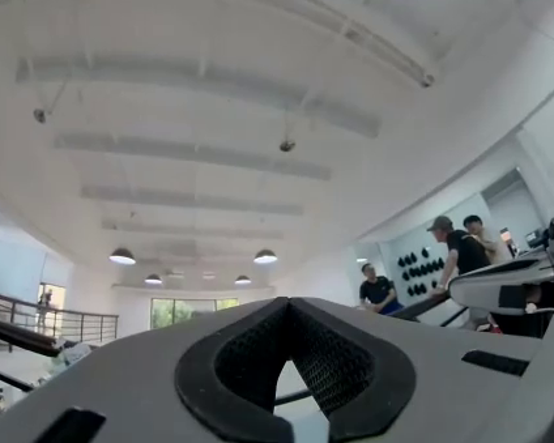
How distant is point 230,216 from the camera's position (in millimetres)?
4855

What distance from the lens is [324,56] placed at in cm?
184.7

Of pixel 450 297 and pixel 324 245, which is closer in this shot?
pixel 450 297

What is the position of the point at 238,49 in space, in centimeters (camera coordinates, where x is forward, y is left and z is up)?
(170.5, 45.4, 191.6)

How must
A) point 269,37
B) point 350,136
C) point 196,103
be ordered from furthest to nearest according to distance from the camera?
point 350,136
point 196,103
point 269,37

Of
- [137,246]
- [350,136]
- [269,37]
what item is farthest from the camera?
[137,246]

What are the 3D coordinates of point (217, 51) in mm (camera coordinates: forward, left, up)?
(1697, 693, 1888)

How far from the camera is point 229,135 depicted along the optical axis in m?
2.92

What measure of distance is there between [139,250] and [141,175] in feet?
10.04

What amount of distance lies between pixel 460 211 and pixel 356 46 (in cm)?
351.4

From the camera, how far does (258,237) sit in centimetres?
603.8

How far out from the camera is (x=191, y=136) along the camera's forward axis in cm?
282.9

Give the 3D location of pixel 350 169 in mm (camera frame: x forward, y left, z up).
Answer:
(3734, -1499, 1047)

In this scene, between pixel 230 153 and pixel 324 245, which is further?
pixel 324 245

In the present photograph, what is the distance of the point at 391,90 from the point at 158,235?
6.02 meters

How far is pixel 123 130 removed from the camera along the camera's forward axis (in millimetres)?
2444

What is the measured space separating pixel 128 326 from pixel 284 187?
20.176 ft

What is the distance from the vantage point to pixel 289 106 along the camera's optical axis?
2.44m

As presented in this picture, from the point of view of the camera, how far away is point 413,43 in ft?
4.58

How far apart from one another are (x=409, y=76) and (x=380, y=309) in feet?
10.53

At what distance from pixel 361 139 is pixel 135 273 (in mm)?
7281

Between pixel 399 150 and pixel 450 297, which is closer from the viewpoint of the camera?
pixel 450 297

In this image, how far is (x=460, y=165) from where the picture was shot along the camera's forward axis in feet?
5.43
